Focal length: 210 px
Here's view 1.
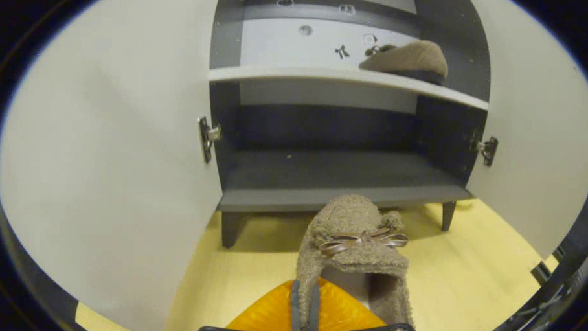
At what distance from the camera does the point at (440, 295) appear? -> 21.2 cm
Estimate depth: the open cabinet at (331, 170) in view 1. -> 38.6 cm
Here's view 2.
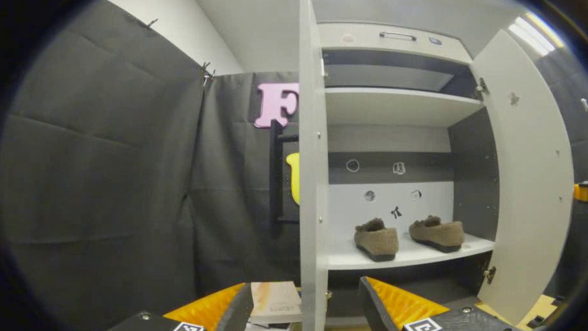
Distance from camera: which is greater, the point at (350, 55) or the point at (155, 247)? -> The point at (155, 247)
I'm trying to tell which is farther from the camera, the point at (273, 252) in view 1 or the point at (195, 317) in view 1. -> The point at (273, 252) in view 1
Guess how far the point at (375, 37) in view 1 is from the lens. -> 37.3 cm
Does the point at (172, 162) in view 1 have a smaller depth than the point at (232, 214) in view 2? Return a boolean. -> True
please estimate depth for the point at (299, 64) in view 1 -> 41.1 cm
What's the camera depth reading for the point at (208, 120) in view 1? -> 25.3 cm
